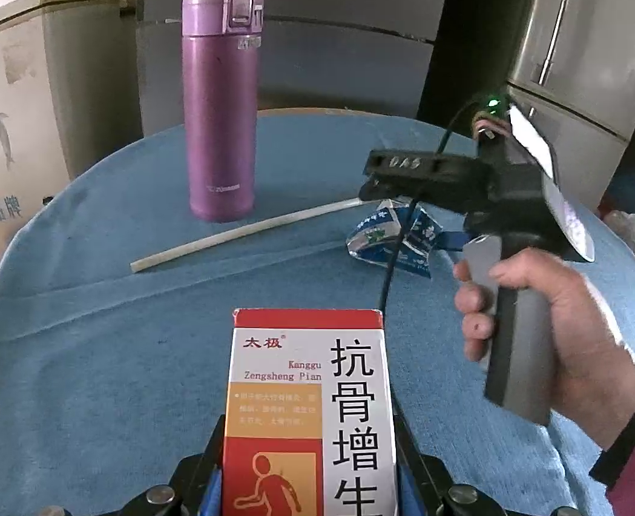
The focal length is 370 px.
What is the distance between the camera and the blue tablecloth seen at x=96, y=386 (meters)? It's 0.200 meters away.
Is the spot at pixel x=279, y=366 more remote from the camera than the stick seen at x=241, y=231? Nope.
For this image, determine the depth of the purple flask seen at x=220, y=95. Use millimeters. 272 millimeters, roughly.
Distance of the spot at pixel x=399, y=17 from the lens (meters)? Looks like 0.608 meters.
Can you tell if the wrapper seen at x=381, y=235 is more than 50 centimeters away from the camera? Nope.
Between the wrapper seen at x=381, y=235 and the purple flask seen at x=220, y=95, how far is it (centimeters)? Best guess: 18.0 centimeters.
